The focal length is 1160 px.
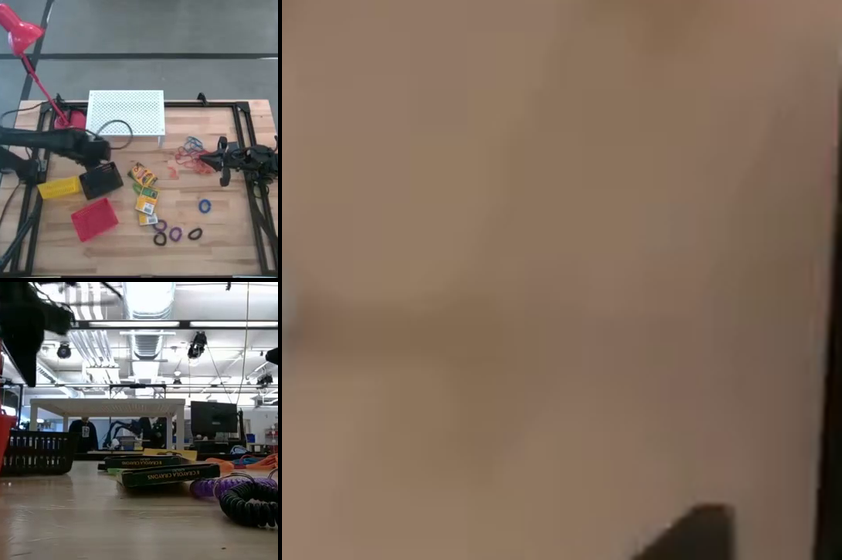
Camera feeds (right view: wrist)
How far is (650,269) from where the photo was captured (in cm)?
24.3

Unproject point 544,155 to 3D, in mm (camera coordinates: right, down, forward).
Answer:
(-3, -26, 247)

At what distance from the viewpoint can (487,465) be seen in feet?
0.832

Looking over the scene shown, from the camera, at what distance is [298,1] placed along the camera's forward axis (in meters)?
0.259

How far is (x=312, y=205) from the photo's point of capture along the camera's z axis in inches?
10.25

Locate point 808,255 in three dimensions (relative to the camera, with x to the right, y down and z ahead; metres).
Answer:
(0.051, -0.005, 0.234)

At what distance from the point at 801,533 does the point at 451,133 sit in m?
0.112

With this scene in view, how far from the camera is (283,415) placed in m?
0.265

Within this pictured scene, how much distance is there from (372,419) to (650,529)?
66 millimetres

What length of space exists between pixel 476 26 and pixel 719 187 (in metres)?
0.061

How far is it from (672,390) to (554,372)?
0.084 feet

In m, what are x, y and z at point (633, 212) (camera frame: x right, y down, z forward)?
(0.016, -0.014, 0.243)

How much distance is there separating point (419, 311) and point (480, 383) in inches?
0.80

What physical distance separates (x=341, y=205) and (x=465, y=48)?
0.043 m

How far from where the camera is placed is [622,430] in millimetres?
246

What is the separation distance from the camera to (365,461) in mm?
260

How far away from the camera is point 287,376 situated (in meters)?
0.264

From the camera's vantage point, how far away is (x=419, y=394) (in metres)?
0.257
